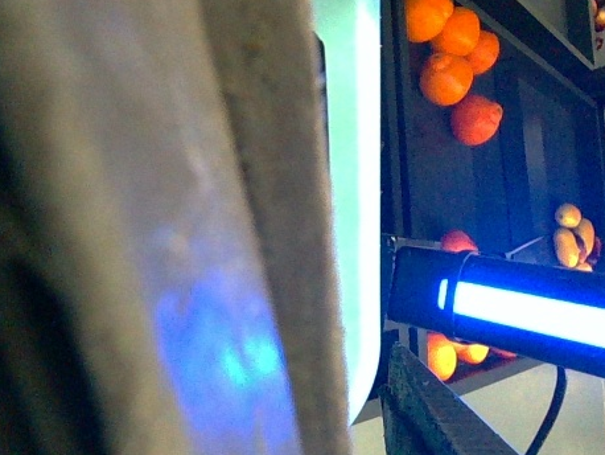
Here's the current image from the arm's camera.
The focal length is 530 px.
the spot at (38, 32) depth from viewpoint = 8.2 centimeters
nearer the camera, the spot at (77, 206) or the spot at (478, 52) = The spot at (77, 206)
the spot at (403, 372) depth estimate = 8.7 centimeters
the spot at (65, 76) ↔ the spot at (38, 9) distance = 1.1 centimeters
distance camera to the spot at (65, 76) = 8.3 centimeters
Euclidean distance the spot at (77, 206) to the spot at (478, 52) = 99.4 centimeters
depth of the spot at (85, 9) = 8.7 centimeters
